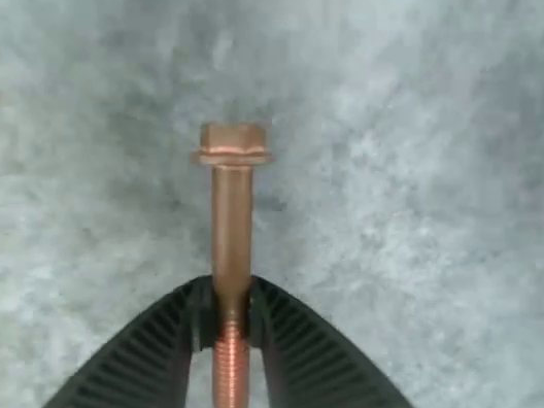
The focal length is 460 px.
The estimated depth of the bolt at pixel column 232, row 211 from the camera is 11.6 cm.
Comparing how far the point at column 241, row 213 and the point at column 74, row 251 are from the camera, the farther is the point at column 74, row 251.
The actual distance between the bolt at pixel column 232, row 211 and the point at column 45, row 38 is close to 8.1 cm.
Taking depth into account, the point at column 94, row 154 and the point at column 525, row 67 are 13.2 cm apart.
